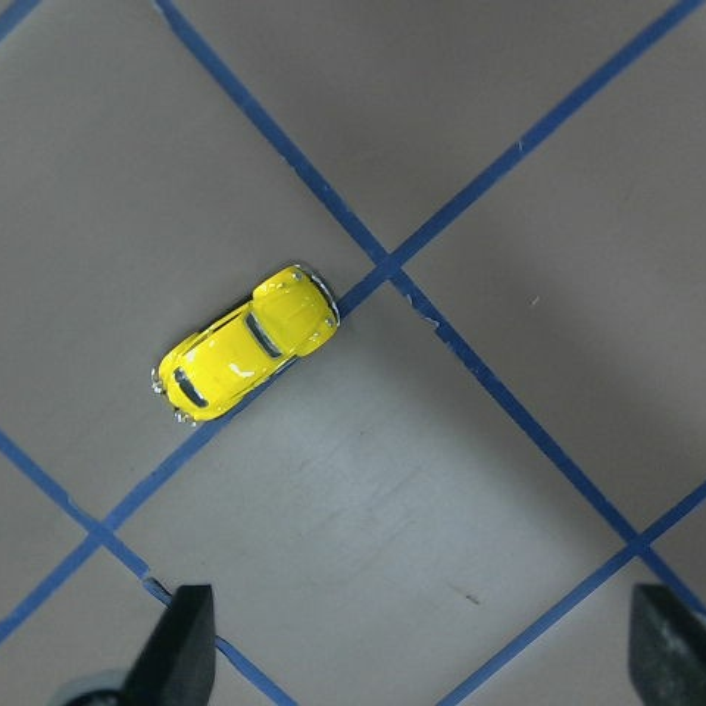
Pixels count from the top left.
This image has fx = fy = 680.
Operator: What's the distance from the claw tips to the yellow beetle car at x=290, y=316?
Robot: 234 millimeters
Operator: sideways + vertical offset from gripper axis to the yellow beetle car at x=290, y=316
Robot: left 55 millimeters / up 54 millimeters
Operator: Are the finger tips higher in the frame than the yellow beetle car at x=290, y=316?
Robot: no
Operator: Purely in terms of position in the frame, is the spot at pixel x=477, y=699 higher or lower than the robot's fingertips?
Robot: lower
